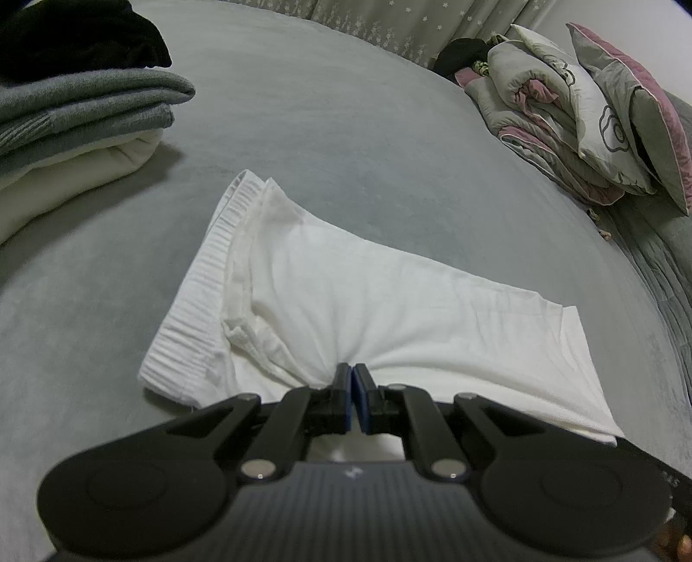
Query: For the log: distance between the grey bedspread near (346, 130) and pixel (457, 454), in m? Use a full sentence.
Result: The grey bedspread near (346, 130) and pixel (457, 454) are 0.338 m apart.
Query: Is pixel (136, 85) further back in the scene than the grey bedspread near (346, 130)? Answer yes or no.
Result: No.
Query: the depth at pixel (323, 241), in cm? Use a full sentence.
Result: The distance from the camera to pixel (323, 241) is 19.2 cm.
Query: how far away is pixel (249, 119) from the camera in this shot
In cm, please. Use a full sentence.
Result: From the viewpoint of this photo, pixel (249, 119) is 25.9 cm away.
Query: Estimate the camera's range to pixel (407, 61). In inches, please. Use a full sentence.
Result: Pixel (407, 61) sits 36.8 in from the camera.
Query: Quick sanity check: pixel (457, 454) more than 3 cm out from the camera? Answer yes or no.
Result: Yes.
